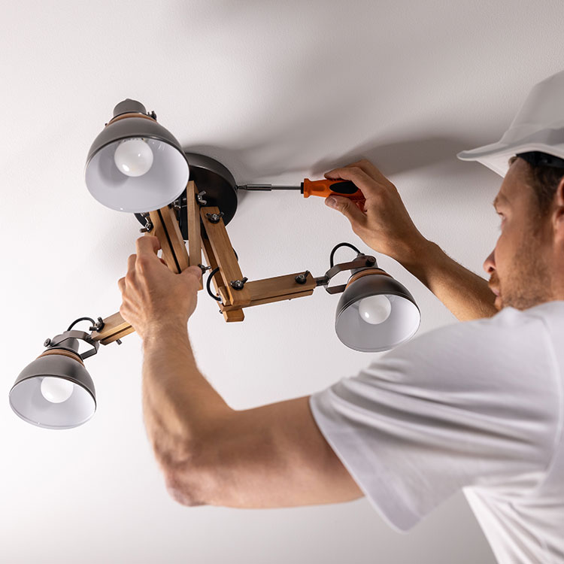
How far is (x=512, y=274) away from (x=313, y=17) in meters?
0.56

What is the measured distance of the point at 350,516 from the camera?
254 centimetres

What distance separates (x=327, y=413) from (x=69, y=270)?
3.29ft

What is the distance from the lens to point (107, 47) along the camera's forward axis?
3.82ft

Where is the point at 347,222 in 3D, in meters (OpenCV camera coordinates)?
(0.15, -0.14, 1.52)

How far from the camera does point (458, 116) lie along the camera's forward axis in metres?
1.32

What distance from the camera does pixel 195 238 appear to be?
127 cm

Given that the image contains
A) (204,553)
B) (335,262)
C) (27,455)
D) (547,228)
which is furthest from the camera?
(204,553)

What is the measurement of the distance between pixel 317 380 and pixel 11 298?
943 millimetres

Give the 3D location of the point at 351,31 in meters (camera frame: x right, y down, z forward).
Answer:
(0.13, -0.45, 1.17)

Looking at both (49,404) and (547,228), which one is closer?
(547,228)

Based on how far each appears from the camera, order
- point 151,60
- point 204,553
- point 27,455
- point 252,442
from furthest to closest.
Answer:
1. point 204,553
2. point 27,455
3. point 151,60
4. point 252,442

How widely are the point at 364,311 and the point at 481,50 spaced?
0.54 m

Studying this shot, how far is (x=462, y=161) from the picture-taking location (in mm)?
1401

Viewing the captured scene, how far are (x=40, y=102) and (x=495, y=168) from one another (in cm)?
88

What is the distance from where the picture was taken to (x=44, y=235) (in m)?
1.49

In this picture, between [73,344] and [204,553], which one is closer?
[73,344]

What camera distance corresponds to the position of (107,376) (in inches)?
75.5

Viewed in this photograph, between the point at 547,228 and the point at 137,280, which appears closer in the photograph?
the point at 547,228

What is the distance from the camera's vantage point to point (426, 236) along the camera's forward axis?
1.61 metres

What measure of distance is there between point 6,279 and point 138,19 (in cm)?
77

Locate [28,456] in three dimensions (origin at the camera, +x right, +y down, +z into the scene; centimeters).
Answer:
(-84, 58, 214)

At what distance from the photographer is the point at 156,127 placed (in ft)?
3.46
